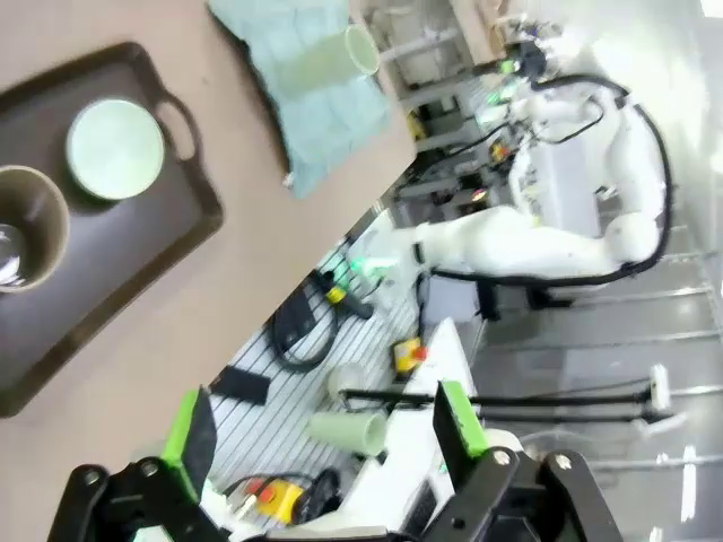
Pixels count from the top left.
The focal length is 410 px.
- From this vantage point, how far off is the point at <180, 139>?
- roughly 19.8 inches
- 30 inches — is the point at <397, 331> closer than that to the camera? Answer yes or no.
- no
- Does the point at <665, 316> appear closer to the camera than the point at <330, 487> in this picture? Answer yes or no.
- no
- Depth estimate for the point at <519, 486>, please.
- roughly 3.7 inches
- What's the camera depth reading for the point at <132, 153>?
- roughly 15.5 inches
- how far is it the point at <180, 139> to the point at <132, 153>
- roughly 4.7 inches
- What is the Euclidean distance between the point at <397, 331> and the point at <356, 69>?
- roughly 31.2 inches
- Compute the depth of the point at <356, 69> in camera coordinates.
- roughly 22.8 inches
